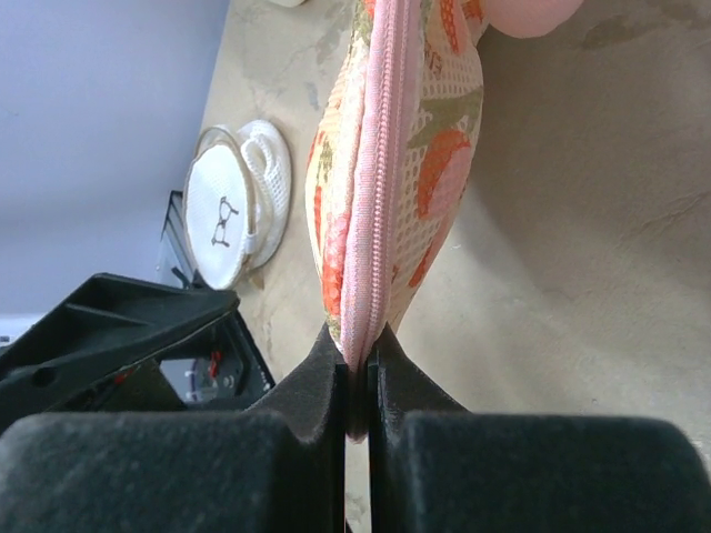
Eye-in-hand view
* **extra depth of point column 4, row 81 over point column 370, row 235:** 19.3 in.
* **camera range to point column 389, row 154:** 3.8 in.
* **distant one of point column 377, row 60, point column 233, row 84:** Point column 233, row 84.
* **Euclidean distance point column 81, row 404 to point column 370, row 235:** 7.7 in.
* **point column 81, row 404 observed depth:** 8.8 in.
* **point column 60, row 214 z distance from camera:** 28.0 in.
